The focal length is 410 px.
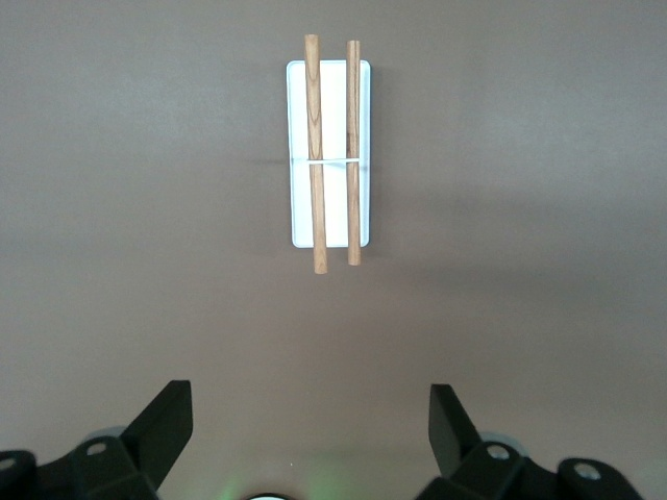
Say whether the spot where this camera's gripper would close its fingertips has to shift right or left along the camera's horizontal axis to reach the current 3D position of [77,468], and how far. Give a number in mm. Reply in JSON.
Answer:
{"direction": "left", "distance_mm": 54}

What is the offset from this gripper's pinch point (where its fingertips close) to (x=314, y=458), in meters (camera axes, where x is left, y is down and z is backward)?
(0.027, 0.273, -0.495)

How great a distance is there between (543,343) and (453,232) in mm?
232

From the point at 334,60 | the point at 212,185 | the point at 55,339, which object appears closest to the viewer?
the point at 334,60

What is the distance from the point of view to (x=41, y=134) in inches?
20.57

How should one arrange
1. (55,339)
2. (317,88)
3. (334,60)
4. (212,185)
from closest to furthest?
1. (317,88)
2. (334,60)
3. (212,185)
4. (55,339)

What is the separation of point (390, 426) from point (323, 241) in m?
0.371

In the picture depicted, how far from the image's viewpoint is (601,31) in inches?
20.25

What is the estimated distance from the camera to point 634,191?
0.567m

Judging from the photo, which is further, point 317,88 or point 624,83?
point 624,83

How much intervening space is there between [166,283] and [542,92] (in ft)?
1.901

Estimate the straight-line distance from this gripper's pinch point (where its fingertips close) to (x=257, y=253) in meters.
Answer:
0.425

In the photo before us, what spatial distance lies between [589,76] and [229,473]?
79.5 centimetres

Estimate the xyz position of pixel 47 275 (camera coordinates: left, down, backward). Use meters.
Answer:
(0.411, 0.030, -0.568)

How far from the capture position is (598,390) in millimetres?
645

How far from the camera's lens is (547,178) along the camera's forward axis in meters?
0.558

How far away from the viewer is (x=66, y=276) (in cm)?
57.0

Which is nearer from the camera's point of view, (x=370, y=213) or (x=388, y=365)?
(x=370, y=213)

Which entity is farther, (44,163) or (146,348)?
(146,348)

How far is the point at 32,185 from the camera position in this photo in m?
0.537

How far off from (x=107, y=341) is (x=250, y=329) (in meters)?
0.213

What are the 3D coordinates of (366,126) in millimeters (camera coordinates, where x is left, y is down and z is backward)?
(-39, -168, -530)

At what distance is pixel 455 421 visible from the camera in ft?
0.399

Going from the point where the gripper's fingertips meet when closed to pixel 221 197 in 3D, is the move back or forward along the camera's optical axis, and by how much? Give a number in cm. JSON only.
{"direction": "forward", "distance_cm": 38.6}

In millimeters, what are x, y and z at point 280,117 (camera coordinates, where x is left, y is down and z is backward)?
(73, -180, -528)

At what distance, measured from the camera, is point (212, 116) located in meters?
0.524

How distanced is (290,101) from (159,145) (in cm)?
18.2
